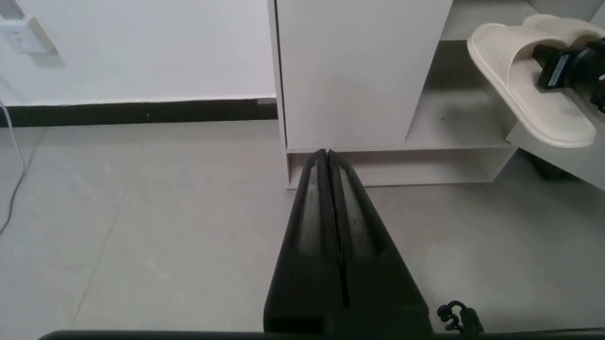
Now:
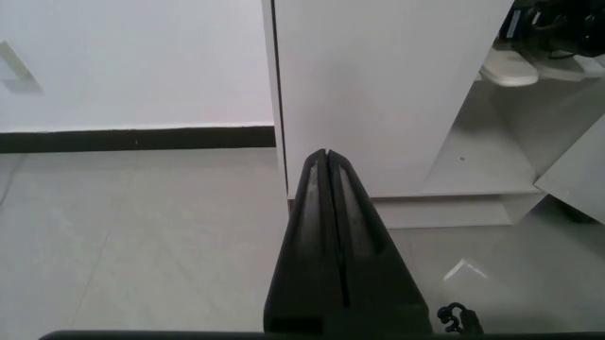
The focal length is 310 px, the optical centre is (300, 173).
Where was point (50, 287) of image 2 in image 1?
[76, 237]
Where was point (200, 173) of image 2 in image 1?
[207, 141]
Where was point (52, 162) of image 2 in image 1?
[71, 134]
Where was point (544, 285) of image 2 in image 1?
[516, 231]
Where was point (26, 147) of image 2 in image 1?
[47, 121]
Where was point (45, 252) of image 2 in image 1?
[70, 209]
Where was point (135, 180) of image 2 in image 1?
[148, 148]
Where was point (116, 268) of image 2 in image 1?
[134, 221]
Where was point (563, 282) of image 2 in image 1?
[533, 228]
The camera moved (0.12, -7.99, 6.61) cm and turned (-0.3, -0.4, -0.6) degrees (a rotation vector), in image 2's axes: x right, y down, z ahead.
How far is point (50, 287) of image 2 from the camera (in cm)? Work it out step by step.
Same point in image 1: (76, 237)
Lens distortion: small
With the camera's turn undone = (76, 237) rotated by (0.3, 0.4, 0.6) degrees = (79, 233)
Parallax in y = 233 - 287 = -54 px
Pixels from centre = 233 - 173 = 60 px
Depth = (focal length * move down - pixels from centre * move ahead) / parallax = (310 * (-7.99) - 60 * 6.61) / (-54) = (-2476.9 - 396.6) / (-54) = -2873.5 / (-54) = 53.2 cm
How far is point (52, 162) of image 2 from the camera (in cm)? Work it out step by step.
Same point in image 1: (71, 134)
Lens distortion: small
With the camera's turn undone = (71, 134) rotated by (0.3, 0.4, 0.6) degrees = (75, 130)
Parallax in y = 130 - 162 = -32 px
Pixels from centre = 130 - 173 = -43 px
Depth = (focal length * move down - pixels from centre * move ahead) / parallax = (310 * (-7.99) - (-43) * 6.61) / (-32) = (-2476.9 - (-284.23)) / (-32) = -2192.67 / (-32) = 68.5 cm
